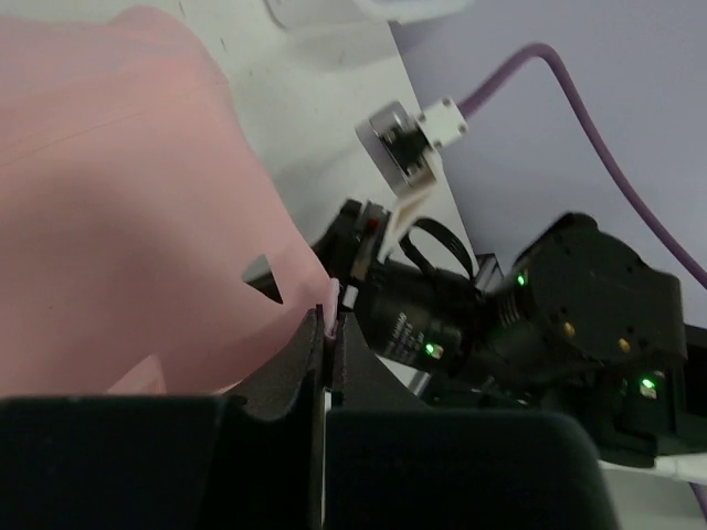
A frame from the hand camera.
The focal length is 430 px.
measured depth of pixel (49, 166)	0.183 m
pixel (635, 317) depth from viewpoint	0.166 m
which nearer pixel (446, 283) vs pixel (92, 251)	Pixel (92, 251)
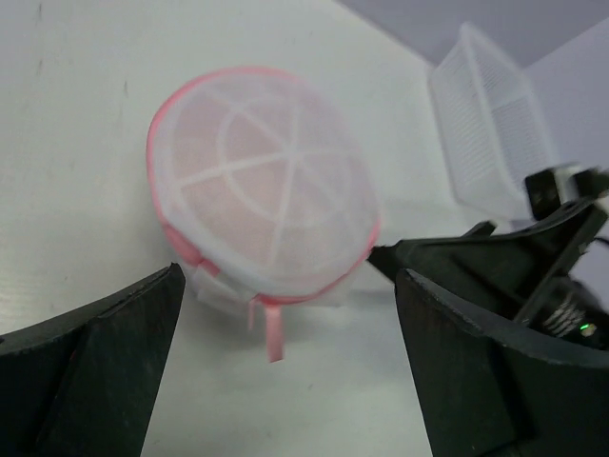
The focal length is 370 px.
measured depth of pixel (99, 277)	0.276 m
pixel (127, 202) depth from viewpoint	0.306 m
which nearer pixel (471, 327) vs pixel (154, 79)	Pixel (471, 327)
